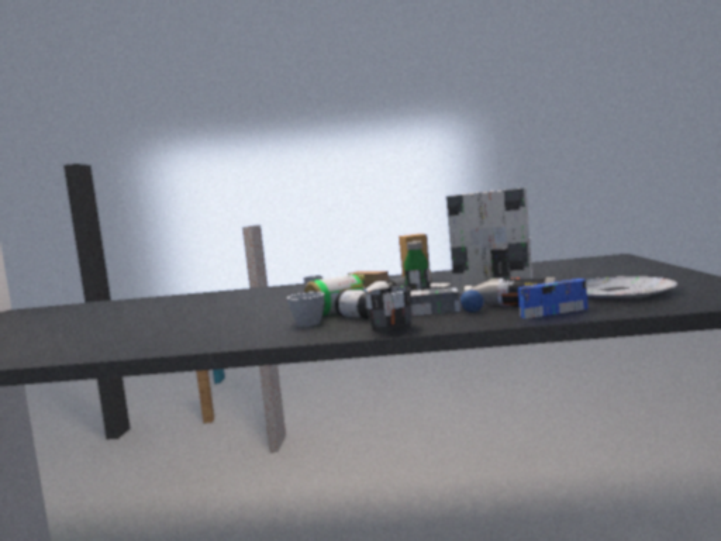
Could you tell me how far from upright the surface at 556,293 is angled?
About 0°

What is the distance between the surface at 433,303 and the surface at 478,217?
About 10.4 inches

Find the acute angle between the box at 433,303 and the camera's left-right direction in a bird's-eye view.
About 2°

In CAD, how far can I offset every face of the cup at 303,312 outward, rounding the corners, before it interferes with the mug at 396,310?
About 3.8 inches

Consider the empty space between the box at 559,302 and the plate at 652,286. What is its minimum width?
About 1.8 inches

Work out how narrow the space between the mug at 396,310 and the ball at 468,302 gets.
About 4.2 inches

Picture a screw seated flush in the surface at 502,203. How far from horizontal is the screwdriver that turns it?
About 0°

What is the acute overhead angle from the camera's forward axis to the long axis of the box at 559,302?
About 77°

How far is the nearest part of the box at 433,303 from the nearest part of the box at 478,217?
About 5.8 inches

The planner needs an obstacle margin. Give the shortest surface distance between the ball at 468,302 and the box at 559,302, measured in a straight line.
About 3.4 inches

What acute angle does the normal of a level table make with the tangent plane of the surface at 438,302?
About 0°

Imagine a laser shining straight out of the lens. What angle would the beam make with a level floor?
About 6°

